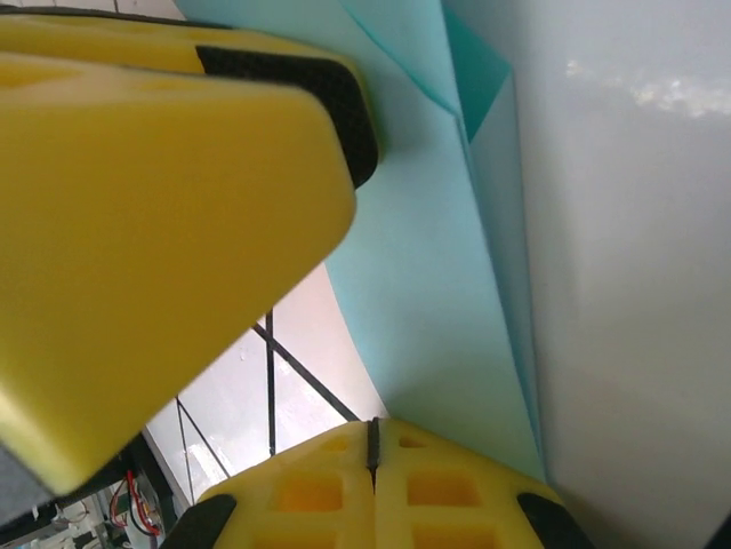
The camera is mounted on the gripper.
How far left or right should I steer the arm to line up with the paper seen at [412, 271] (millimeters)?
Right: 5 mm.
Before grasping, in my camera's picture, do I need to go up or down to point straight at the paper seen at [412, 271]?
A. up B. down
A. up
